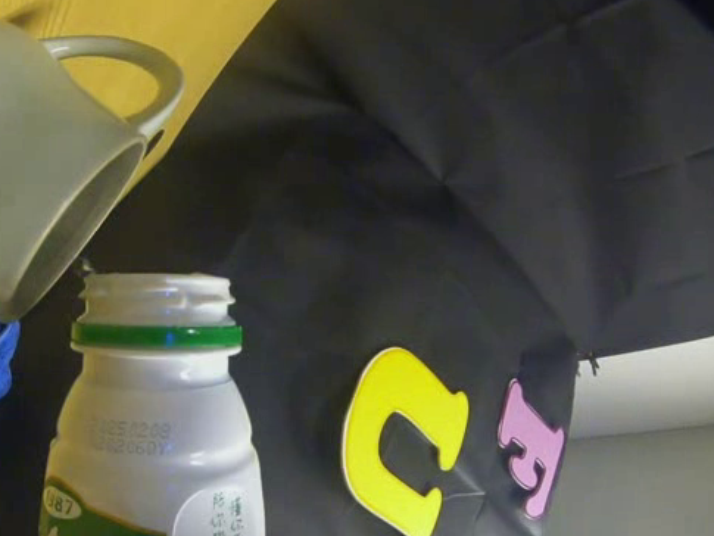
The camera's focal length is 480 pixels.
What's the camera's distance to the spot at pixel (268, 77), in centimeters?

Approximately 77.7 cm

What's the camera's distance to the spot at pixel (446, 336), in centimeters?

Approximately 90.7 cm

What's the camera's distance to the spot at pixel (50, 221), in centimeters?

Approximately 6.6 cm

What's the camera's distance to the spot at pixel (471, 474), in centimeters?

Approximately 91.5 cm

